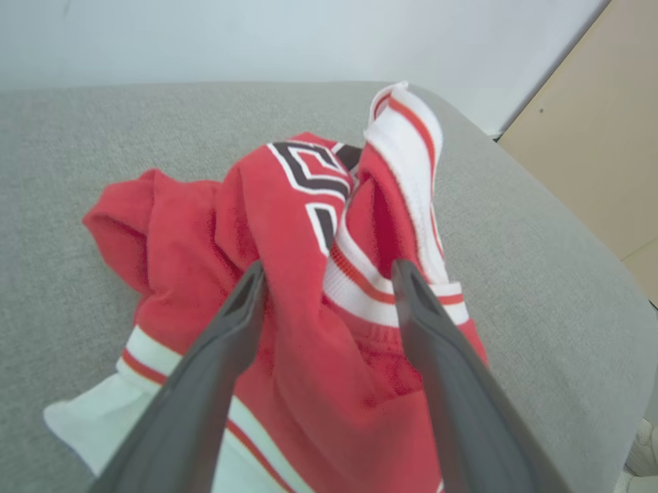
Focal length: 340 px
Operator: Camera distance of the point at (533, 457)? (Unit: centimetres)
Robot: 5.2 centimetres
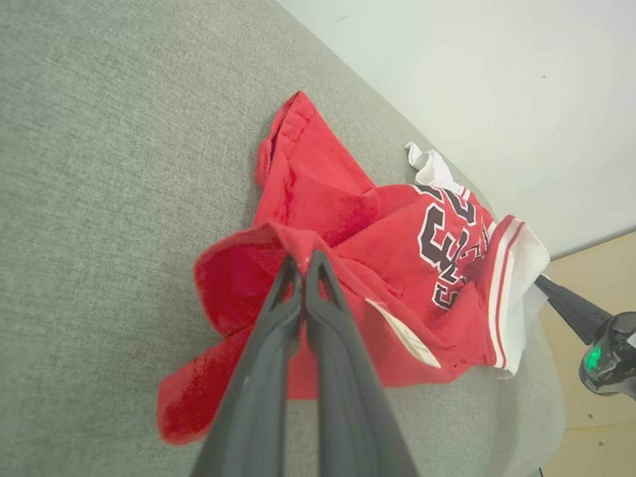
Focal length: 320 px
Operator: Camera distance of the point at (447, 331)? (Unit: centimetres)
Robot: 25.6 centimetres
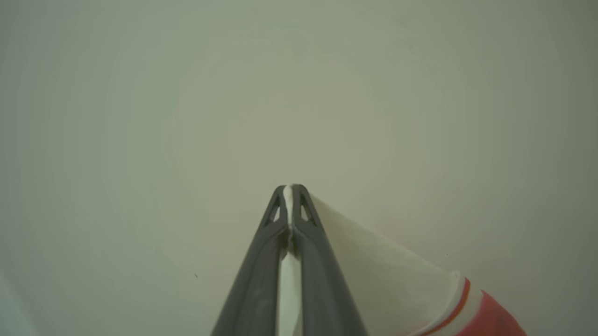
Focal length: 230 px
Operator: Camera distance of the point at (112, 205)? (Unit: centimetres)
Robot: 30.8 centimetres
